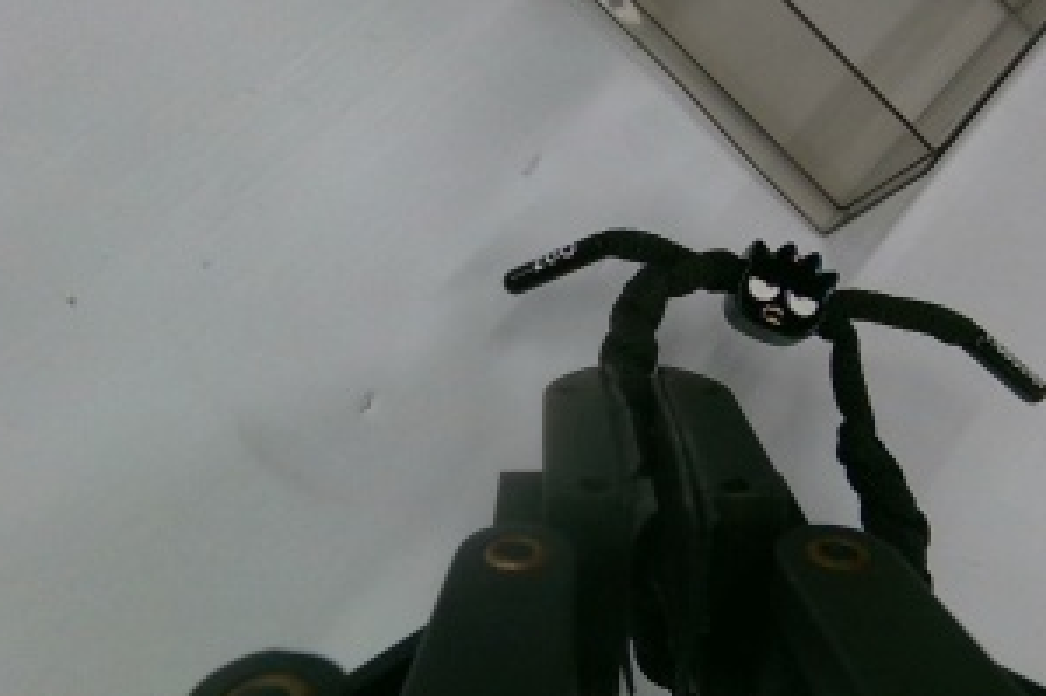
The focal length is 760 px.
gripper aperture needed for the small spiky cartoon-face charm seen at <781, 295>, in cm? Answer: I'd put it at 1.2 centimeters.
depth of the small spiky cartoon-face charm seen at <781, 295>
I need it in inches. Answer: I'd say 4.2 inches.
